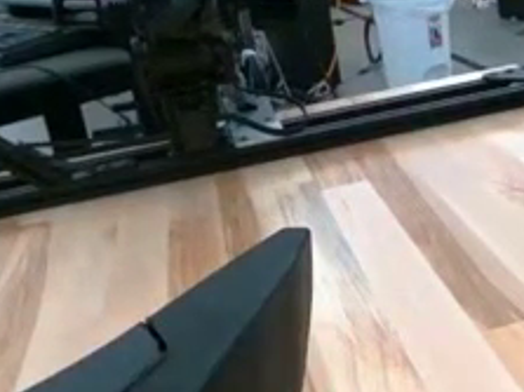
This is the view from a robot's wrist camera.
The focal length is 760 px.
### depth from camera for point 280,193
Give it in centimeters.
62.7 cm.

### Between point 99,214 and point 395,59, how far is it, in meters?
3.099 m.

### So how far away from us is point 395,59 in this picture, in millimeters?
3579 mm.

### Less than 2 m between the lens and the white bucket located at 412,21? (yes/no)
No.

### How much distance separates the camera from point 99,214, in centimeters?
65.5 cm.

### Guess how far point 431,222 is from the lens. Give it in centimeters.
52.9 cm.

